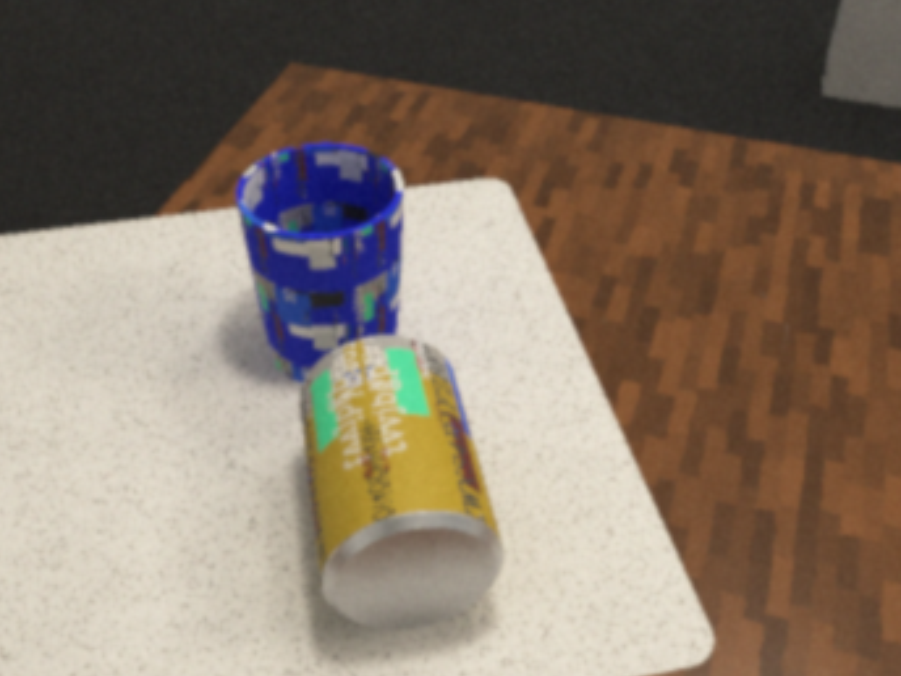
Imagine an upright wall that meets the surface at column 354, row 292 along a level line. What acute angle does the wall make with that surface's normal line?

Roughly 87°

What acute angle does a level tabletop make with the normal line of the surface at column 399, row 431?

Roughly 87°

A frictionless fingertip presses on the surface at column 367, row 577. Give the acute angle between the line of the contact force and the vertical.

Roughly 90°

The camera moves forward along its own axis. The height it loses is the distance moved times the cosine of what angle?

Roughly 48°

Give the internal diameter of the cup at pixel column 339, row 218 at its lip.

Roughly 74 mm

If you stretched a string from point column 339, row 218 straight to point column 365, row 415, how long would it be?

Roughly 160 mm

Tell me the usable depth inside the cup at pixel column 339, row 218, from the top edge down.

Roughly 93 mm

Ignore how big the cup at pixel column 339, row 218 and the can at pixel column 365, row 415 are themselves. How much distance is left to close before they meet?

Roughly 37 mm

